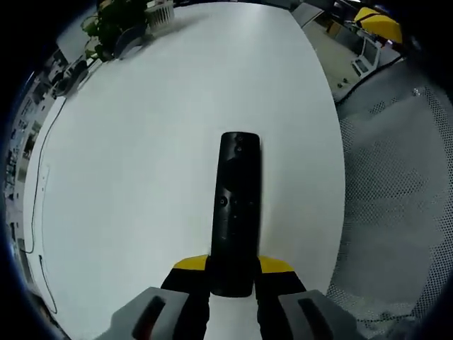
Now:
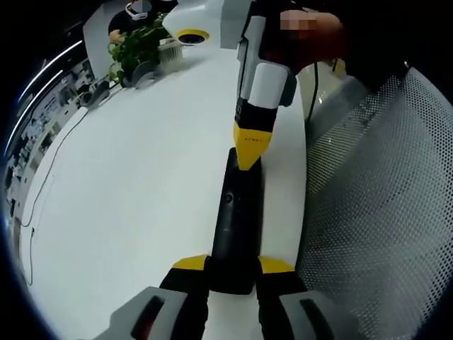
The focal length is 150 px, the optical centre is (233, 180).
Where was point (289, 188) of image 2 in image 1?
[333, 180]
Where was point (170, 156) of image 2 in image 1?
[198, 145]
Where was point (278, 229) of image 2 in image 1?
[327, 223]
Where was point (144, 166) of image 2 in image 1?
[163, 162]
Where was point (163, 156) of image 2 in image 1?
[187, 146]
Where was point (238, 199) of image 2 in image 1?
moved
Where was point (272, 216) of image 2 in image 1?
[322, 211]
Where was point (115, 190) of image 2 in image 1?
[130, 200]
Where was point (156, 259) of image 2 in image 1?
hidden
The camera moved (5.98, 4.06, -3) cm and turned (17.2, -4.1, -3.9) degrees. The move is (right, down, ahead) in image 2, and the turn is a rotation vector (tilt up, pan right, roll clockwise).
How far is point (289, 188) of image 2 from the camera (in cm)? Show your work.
Match in image 1: (333, 180)
Lens distortion: too large to triangulate
Depth ≈ 15.7 cm
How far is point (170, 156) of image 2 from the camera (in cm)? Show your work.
Match in image 1: (198, 145)
Lens distortion: too large to triangulate
Depth ≈ 18.6 cm
